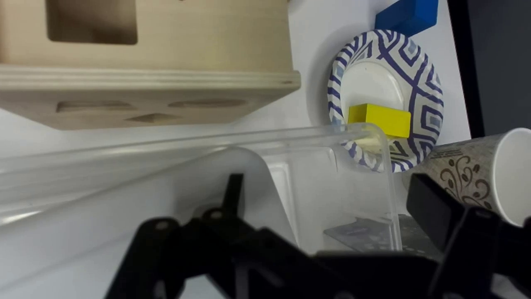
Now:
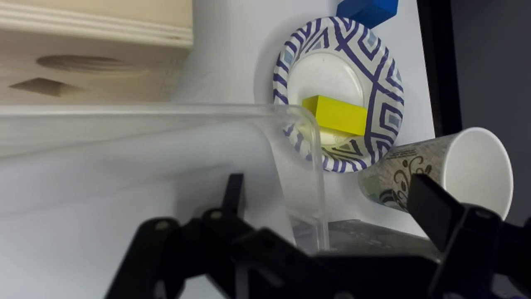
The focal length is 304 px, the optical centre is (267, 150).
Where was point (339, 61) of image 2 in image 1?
[381, 68]
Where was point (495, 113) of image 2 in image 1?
[516, 97]
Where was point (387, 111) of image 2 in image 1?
[428, 113]
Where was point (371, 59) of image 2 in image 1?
[410, 65]
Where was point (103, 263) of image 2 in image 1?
hidden
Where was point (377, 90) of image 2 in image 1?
[417, 94]
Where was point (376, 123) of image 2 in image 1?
[418, 124]
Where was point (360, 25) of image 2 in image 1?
[401, 35]
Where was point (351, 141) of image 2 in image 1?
[395, 142]
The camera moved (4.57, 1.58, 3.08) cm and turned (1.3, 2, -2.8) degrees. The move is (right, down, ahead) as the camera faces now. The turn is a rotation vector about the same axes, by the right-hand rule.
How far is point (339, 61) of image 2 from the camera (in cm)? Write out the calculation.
Match in image 1: (381, 68)
Lens distortion: small
Corrected for the turn = (381, 68) rotated by (-1.3, -2, 2.8) degrees = (372, 82)
Shift in x = 372 - 339 = 33 px
Pixels from centre = 372 - 267 = 105 px
Depth = (focal length · move right - pixels from centre · move ahead) / shift = (304 · 4.57 - 105 · 3.08) / 33 = (1389.28 - 323.4) / 33 = 1065.88 / 33 = 32.3 cm
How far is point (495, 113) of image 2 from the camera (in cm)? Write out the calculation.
Match in image 1: (516, 97)
Lens distortion: small
Corrected for the turn = (516, 97) rotated by (-1.3, -2, 2.8) degrees = (500, 117)
Shift in x = 500 - 495 = 5 px, too small to triangulate
Depth ≈ 130.9 cm
